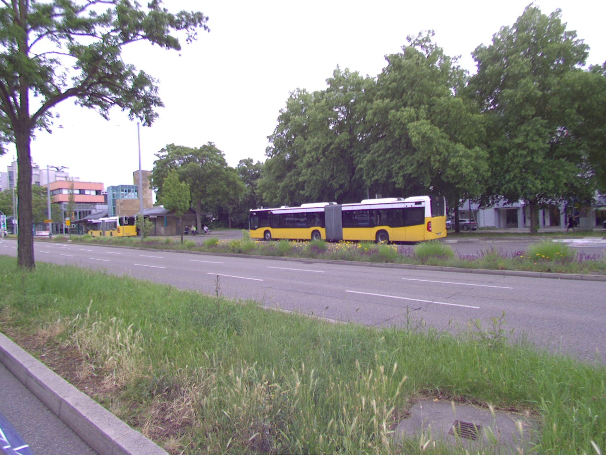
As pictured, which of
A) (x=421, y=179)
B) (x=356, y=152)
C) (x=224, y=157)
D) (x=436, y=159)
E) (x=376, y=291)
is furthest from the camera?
(x=224, y=157)

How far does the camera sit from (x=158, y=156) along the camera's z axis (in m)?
50.6

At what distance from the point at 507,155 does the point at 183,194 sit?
23.6 m

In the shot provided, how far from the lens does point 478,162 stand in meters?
24.6

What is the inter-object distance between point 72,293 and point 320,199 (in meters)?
30.1

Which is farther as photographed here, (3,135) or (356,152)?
(356,152)

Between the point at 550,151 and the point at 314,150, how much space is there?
57.1 feet

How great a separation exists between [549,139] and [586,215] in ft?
44.8

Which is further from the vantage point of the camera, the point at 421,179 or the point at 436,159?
the point at 421,179

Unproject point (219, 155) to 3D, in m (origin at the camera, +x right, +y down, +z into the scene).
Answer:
(-11.34, -9.51, 51.14)

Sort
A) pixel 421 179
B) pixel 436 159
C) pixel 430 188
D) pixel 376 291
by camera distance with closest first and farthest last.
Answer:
1. pixel 376 291
2. pixel 436 159
3. pixel 421 179
4. pixel 430 188

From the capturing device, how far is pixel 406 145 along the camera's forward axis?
27439 mm

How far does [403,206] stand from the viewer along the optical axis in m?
24.6

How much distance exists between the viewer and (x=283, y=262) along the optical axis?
18.3 metres

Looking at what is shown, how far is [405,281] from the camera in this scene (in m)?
10.9

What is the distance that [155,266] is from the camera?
16.9 m

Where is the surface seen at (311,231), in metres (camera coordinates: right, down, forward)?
(0.69, 0.32, 30.12)

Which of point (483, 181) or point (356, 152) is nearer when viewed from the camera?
point (483, 181)

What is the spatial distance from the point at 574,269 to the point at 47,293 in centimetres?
1414

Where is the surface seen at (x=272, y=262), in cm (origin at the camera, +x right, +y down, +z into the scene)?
(-148, 166, 1814)

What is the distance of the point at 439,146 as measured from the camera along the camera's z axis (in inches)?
977

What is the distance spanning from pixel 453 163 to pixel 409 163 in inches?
130

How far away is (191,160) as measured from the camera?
50.4 meters
